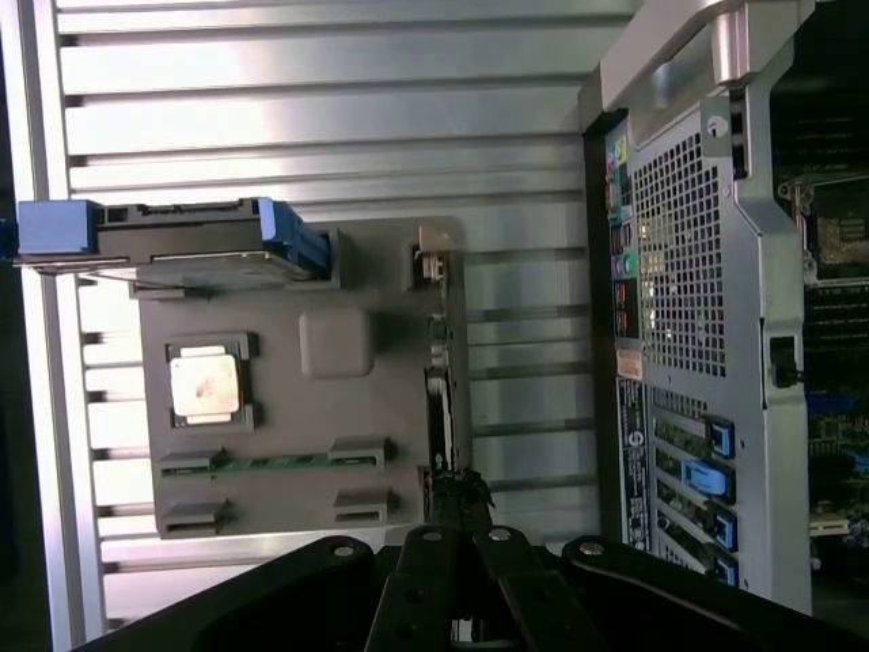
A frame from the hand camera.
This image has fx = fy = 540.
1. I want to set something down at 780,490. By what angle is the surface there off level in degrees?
2°
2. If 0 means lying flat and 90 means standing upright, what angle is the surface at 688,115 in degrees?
89°
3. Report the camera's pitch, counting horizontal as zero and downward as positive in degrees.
88°
